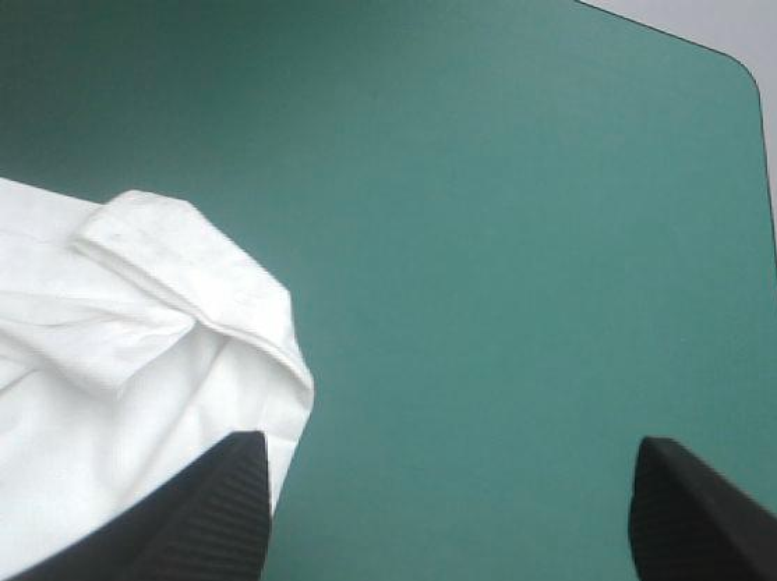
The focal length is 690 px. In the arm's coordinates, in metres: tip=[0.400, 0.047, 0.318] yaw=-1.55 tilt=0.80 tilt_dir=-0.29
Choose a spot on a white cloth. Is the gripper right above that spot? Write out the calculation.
White cloth: at (147, 335)
Spot straight below the gripper: (290, 546)
Offset right in the picture ≈ -0.080 m
Offset up in the picture ≈ 0.092 m
Picture right, in the arm's axes = (cos(yaw), sin(yaw)) = (cos(-1.55), sin(-1.55)) = (0.021, -1.000)
Picture up, in the arm's axes = (-sin(yaw), cos(yaw)) = (1.000, 0.021)
Move = offset right * picture right + offset up * picture up = -0.080 * (0.021, -1.000) + 0.092 * (1.000, 0.021) = (0.090, 0.082) m
New position = tip + move = (0.400, 0.047) + (0.090, 0.082) = (0.490, 0.129) m
Length of the move = sqrt(0.090^2 + 0.082^2) = 0.122 m
Lined up (within 0.02 m)? 0.122 >= 0.02, so no
